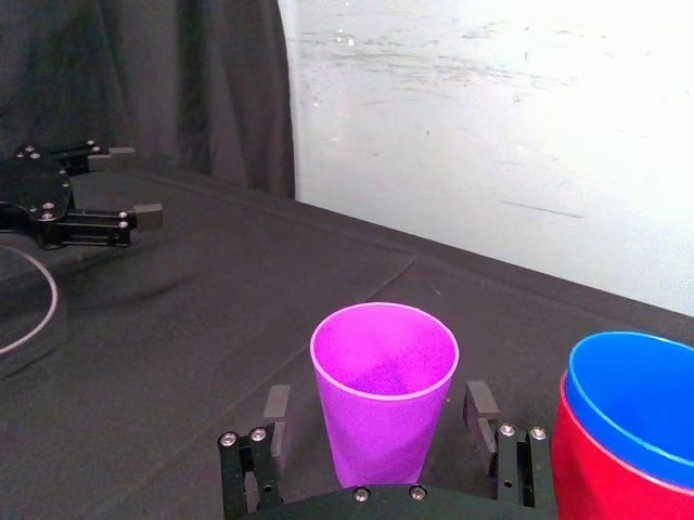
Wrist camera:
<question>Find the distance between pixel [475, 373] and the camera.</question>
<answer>approx. 28.7 centimetres</answer>
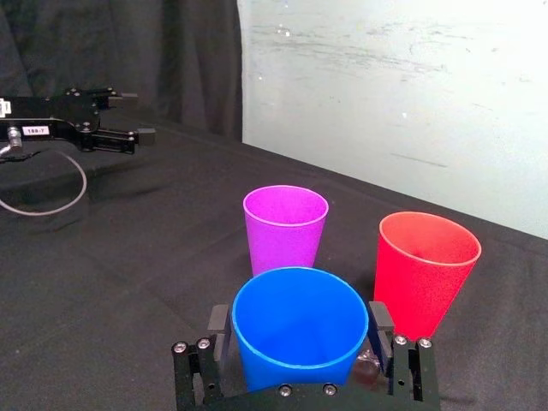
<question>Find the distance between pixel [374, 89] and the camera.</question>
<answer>approx. 72.8 centimetres</answer>
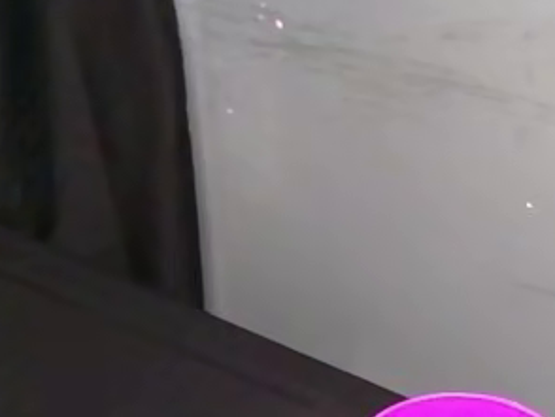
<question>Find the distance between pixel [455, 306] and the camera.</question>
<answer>approx. 80.7 centimetres</answer>
